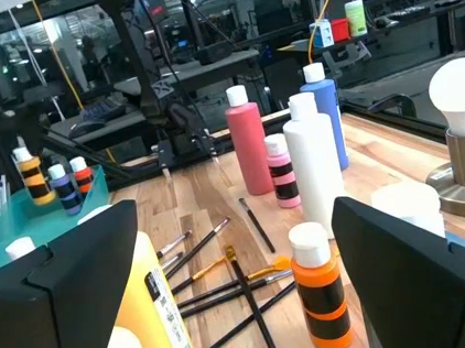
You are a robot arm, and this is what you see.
[INFO] Wrist-cam up/down from the gripper axis toward the orange-and-black striped bottle @ (314, 261): Down.
[INFO] forward gap from fingertips along the tool axis to the orange-and-black striped bottle @ (314, 261): 11 cm.
[INFO] forward reach from the fingertips to the pink bottle @ (246, 127): 40 cm.
